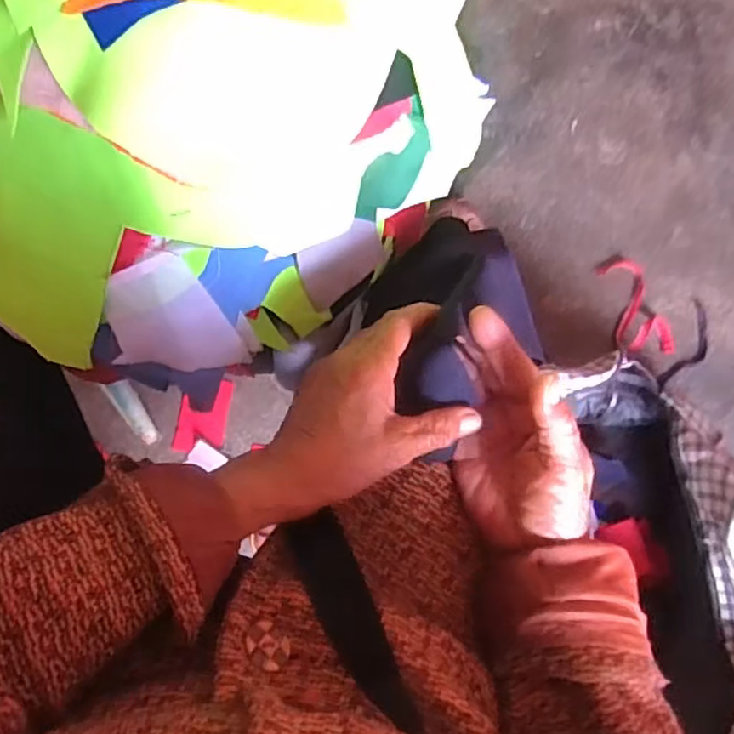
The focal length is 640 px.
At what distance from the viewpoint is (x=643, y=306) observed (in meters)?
0.936

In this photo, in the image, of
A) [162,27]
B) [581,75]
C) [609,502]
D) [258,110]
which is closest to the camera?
[162,27]

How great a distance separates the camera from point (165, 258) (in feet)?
1.019

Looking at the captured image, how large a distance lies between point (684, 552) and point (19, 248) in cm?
83.6

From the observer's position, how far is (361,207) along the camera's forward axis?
0.402 metres

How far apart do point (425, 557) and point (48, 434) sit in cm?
28.7

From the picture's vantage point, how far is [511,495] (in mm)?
391

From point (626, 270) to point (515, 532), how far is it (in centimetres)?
64.0

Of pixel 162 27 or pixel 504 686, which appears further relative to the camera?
pixel 504 686

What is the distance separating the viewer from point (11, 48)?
273 millimetres

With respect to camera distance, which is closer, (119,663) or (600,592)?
(119,663)

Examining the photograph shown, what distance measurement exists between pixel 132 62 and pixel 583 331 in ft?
2.555

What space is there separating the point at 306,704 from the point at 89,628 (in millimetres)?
113

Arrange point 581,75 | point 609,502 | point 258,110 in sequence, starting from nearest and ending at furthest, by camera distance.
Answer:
point 258,110 → point 609,502 → point 581,75

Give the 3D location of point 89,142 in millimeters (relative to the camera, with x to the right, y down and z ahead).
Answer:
(-130, -103, 285)

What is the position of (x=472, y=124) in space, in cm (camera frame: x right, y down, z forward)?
(6.0, -15.0, 43.3)

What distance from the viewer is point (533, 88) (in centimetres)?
98.2

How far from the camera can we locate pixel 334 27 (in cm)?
32.6

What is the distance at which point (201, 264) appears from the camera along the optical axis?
335 mm

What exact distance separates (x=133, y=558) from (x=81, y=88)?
0.719ft

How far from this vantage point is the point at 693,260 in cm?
96.1

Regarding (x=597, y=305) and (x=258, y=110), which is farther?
(x=597, y=305)

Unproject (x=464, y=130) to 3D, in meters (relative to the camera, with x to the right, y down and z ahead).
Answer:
(0.055, -0.147, 0.431)
